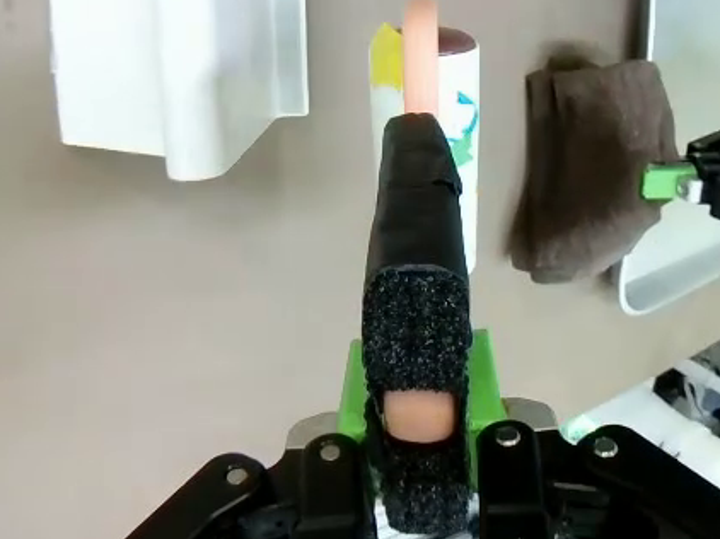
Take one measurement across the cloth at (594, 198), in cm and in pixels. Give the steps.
Physical size ≈ 15.4 cm
Edges: (586, 277), (608, 66)
Apparent size = √((608 − 586)² + (277 − 66)²) = 212 px
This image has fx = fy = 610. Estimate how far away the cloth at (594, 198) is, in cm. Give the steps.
Depth = focal length × physical size / apparent size = 610 × 15.4 / 212 = 44.3 cm
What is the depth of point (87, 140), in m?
0.275
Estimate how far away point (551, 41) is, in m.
0.446
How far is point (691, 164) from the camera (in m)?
0.402
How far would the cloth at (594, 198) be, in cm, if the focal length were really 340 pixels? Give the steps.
Depth = focal length × physical size / apparent size = 340 × 15.4 / 212 = 24.7 cm
